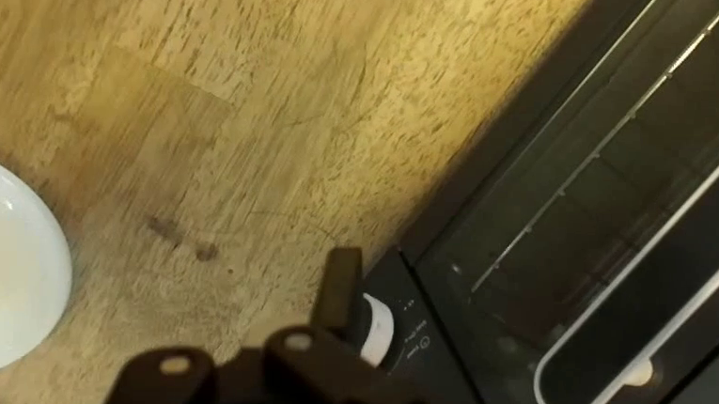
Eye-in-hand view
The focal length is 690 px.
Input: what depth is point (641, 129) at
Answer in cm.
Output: 33
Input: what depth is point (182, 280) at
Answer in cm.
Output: 41
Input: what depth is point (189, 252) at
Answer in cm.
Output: 41
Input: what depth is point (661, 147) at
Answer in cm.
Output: 33
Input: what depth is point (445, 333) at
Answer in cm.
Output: 33
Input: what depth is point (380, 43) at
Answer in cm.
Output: 36
